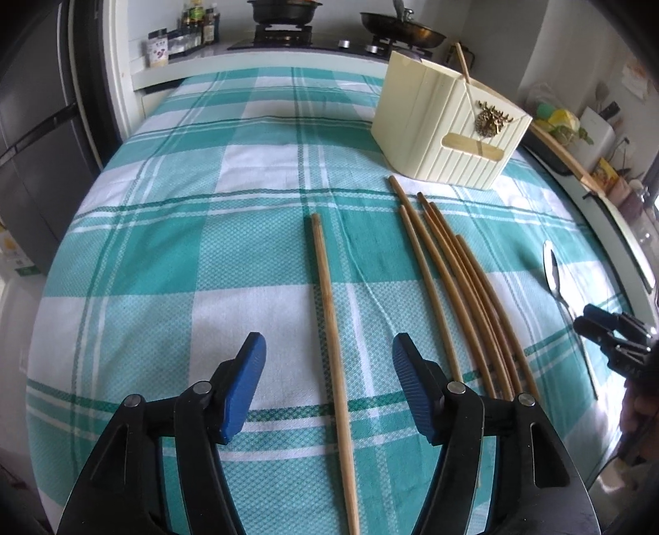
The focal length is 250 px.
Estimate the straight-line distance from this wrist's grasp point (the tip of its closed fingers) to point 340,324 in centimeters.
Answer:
2.3

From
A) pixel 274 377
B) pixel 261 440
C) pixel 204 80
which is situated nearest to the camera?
pixel 261 440

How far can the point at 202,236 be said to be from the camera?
0.17 meters

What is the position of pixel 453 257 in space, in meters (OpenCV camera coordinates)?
(0.104, -0.013, 0.192)

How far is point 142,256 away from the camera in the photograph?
0.15 metres

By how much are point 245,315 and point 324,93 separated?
434mm

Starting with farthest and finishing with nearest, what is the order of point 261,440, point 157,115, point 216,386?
point 157,115 → point 261,440 → point 216,386

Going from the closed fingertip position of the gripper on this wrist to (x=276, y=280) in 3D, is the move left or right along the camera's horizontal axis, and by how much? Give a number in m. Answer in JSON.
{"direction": "left", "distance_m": 0.033}

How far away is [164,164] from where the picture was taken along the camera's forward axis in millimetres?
217

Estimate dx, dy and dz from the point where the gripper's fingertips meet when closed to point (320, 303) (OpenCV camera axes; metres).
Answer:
(-0.004, -0.016, 0.027)

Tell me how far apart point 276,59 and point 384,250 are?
0.57 metres

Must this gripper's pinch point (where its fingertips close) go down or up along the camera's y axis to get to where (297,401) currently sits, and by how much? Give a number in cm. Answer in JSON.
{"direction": "down", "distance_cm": 3.4}

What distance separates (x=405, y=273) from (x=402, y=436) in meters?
0.11

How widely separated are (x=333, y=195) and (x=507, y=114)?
21.3 centimetres

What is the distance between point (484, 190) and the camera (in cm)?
27.7

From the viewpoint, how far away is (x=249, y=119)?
0.950ft

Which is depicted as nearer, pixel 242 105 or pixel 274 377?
pixel 274 377

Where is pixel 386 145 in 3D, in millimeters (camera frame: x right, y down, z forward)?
(69, -150, 267)

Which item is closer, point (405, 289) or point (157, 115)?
point (405, 289)

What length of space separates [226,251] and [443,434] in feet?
0.54

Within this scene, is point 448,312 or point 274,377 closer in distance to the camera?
point 274,377

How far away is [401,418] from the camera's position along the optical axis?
12.4 centimetres

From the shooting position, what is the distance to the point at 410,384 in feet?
0.29

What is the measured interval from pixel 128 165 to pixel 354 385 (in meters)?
0.33

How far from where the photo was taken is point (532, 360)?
0.493ft

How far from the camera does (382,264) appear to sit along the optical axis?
18.3cm

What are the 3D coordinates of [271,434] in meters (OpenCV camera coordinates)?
(-0.029, 0.084, 0.110)
